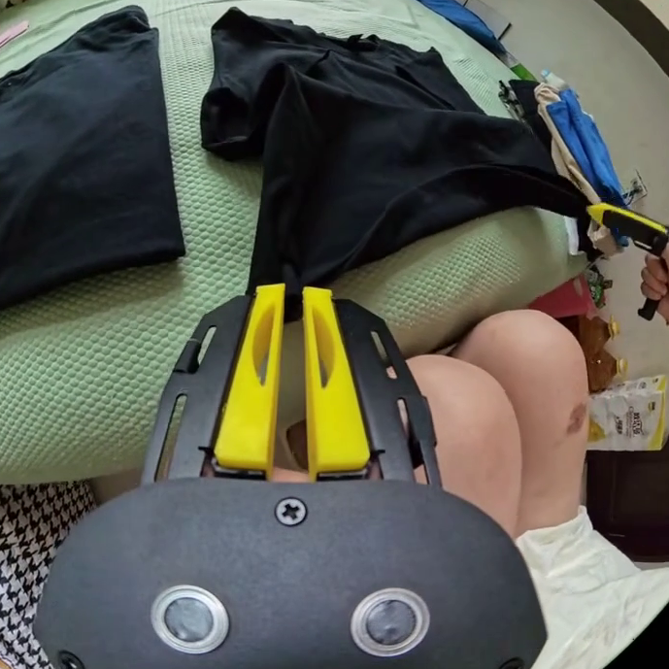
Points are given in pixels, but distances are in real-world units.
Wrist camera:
Euclidean distance pixel [106, 314] to pixel [173, 273] = 75 millimetres
pixel [92, 173]–pixel [350, 84] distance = 400 millimetres
3D dist pixel [151, 341] to pixel [163, 187] = 146 millimetres
